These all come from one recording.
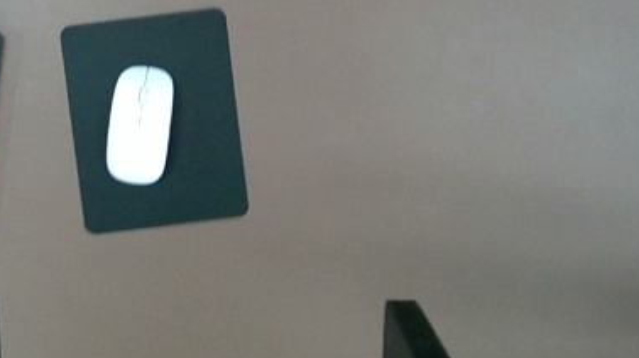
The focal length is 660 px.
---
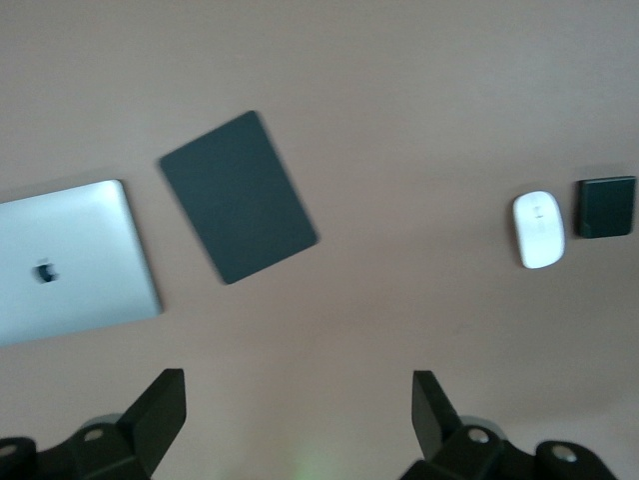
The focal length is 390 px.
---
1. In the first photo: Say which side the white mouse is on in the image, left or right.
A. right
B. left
B.
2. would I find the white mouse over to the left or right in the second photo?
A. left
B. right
B.
